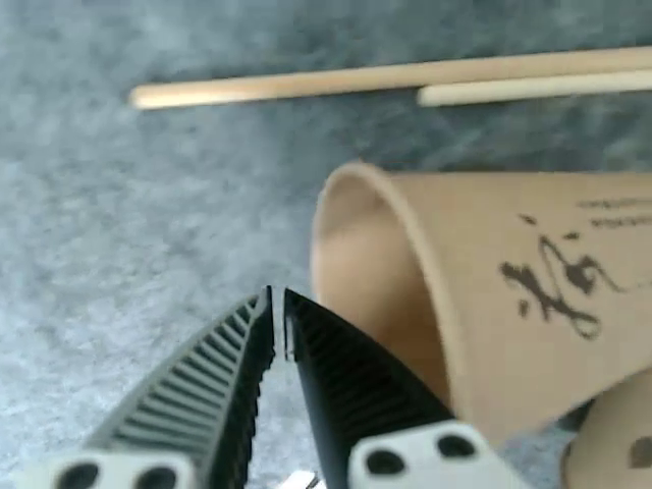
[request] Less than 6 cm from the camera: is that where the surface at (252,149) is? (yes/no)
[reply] No
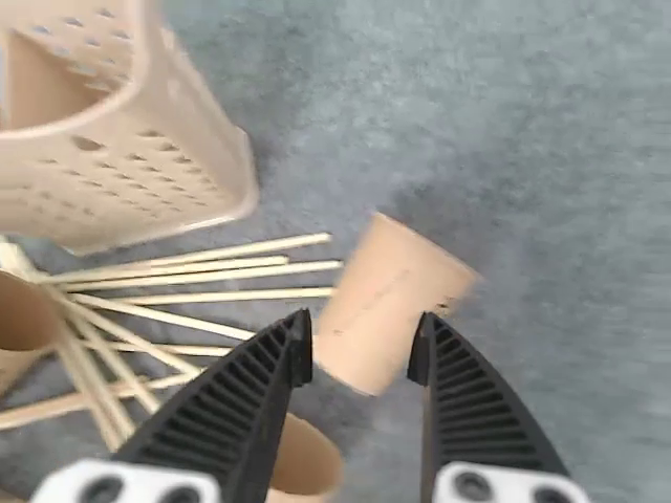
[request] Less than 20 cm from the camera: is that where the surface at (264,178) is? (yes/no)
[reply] No
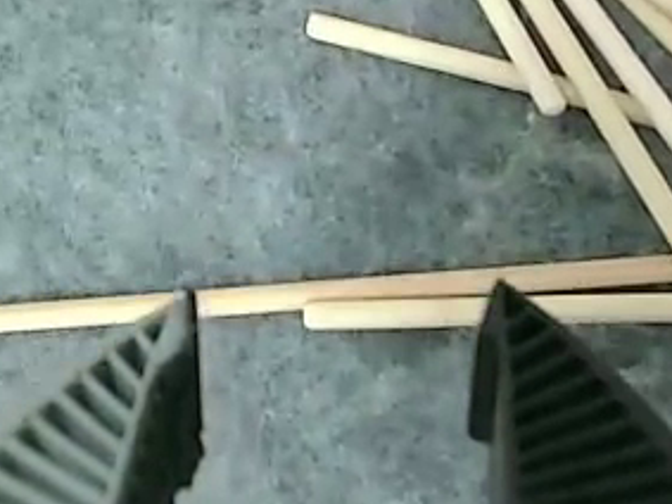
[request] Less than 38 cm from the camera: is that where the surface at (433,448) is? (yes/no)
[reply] Yes
